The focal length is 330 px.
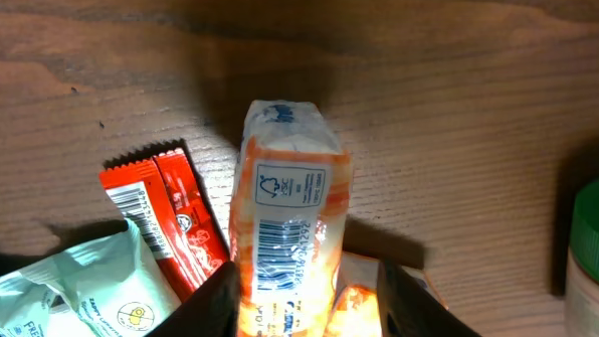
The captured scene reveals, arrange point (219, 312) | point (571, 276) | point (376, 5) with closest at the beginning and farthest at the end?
point (219, 312), point (376, 5), point (571, 276)

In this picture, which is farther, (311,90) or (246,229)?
(311,90)

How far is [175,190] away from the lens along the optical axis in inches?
4.92

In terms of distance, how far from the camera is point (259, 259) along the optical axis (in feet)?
0.273

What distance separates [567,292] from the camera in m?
0.154

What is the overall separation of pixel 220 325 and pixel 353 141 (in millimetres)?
83

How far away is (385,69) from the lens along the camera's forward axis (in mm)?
122

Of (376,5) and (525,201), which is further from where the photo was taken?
(525,201)

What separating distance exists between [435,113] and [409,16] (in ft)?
0.126

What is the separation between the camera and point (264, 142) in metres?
0.078

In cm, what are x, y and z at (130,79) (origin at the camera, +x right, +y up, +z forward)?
(-5.9, 3.1, 11.3)

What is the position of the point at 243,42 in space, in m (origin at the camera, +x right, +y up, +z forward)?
(-0.019, 0.044, 0.113)

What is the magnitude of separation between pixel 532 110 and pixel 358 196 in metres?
0.081

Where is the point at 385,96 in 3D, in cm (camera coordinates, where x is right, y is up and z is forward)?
(3.3, 2.8, 12.5)

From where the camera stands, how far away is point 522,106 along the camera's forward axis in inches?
5.24

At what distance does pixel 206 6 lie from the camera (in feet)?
0.353

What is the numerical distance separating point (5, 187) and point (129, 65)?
6.9 cm

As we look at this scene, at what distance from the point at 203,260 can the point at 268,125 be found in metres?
0.076

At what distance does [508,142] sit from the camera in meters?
0.139

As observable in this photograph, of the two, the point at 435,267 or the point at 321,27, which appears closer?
the point at 321,27

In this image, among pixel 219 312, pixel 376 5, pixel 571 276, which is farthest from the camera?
pixel 571 276

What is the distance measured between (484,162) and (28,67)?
0.583 ft

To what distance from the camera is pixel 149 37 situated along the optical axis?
0.109 meters
